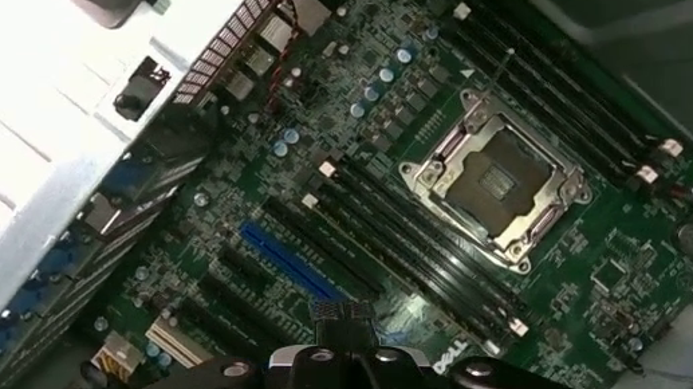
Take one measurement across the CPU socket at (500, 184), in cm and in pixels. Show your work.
Physical size ≈ 8.3 cm
Edges: (445, 138), (550, 226)
Size in pixels = √((550 − 445)² + (226 − 138)²) = 137 px
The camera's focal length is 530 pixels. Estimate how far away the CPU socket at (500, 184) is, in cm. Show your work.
Distance from the camera = focal length × physical size / size in pixels = 530 × 8.3 / 137 = 32.1 cm
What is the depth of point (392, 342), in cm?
32.4
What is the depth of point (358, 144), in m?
0.32
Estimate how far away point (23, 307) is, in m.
0.20
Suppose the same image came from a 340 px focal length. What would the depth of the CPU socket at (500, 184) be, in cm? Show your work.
Distance from the camera = focal length × physical size / size in pixels = 340 × 8.3 / 137 = 20.6 cm
